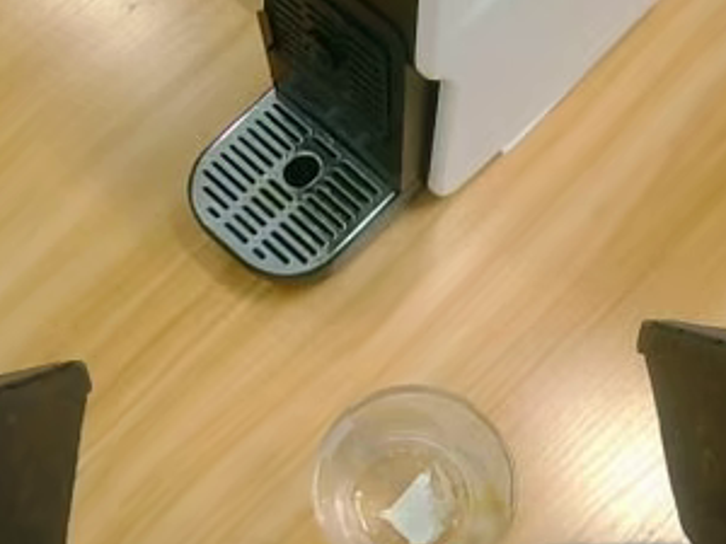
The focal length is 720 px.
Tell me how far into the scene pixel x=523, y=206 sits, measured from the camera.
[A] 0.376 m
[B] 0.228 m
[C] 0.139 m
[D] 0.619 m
A
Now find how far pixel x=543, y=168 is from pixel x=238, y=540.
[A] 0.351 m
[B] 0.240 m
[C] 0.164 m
B
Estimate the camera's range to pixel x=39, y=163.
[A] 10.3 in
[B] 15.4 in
B
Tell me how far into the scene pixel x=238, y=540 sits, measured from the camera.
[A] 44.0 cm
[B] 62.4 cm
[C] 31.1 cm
C
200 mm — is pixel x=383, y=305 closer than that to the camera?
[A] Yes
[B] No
B
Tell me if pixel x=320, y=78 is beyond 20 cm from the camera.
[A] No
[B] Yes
B
